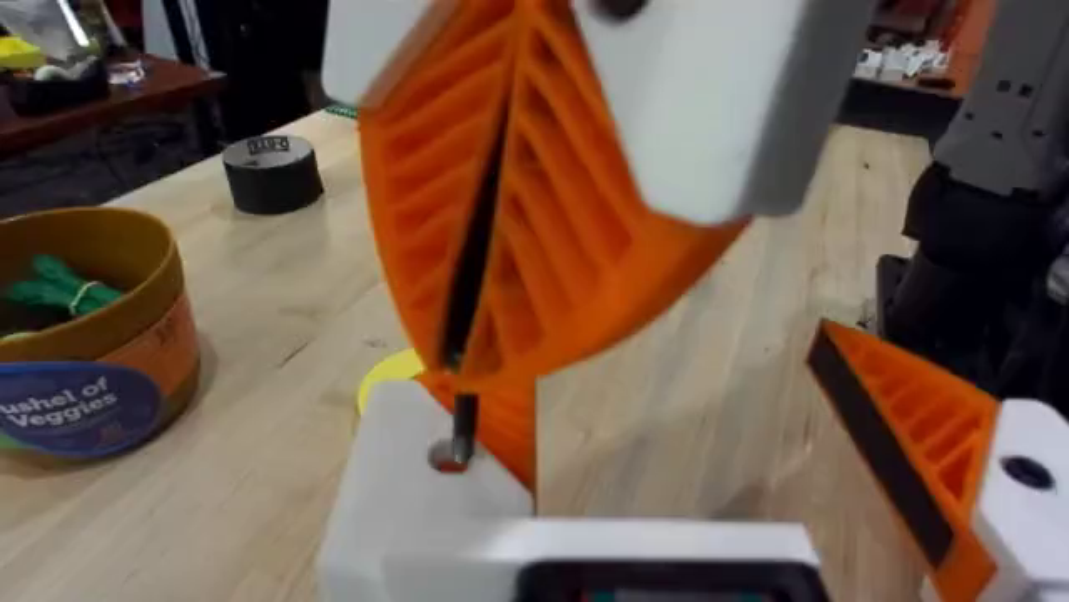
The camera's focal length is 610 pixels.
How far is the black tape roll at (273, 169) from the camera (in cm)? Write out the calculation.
True size ≈ 8.3 cm
Edges: (229, 185), (316, 163)
Apparent size = sqrt((316 - 229)^2 + (185 - 163)^2) = 90 px
Distance = focal length * true size / apparent size = 610 * 8.3 / 90 = 56.3 cm
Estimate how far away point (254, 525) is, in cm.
31.7
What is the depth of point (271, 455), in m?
0.354
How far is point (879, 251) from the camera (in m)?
0.572
